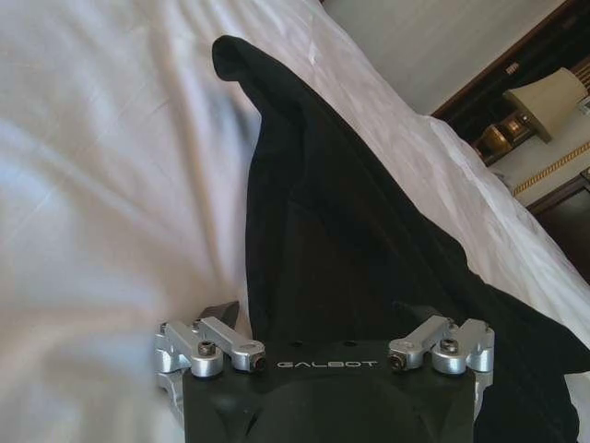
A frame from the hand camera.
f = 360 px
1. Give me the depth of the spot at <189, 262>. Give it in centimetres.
17.8 cm
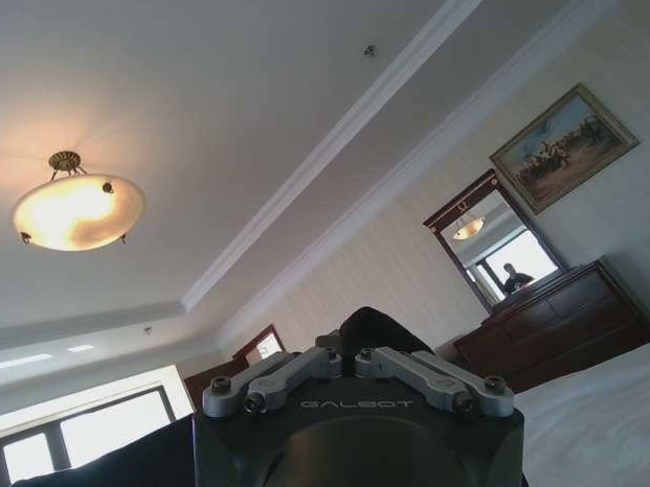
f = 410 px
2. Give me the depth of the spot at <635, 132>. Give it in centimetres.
281.9 cm
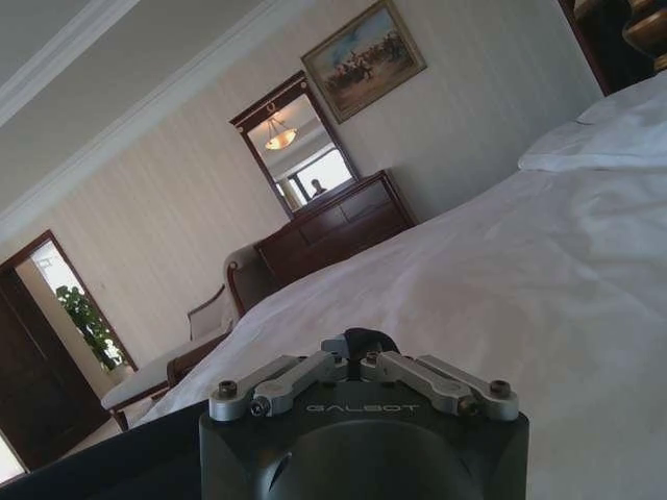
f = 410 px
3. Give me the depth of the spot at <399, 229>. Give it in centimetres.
291.3 cm
